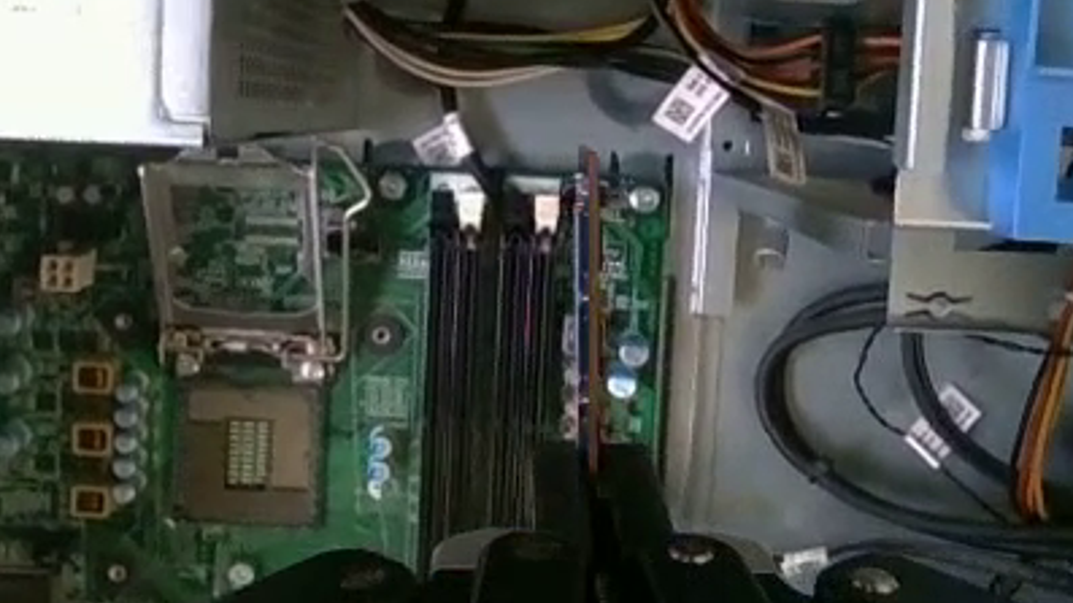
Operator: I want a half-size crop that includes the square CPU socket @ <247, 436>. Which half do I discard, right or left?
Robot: Right.
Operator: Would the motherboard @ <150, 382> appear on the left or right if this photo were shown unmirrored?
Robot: Left.
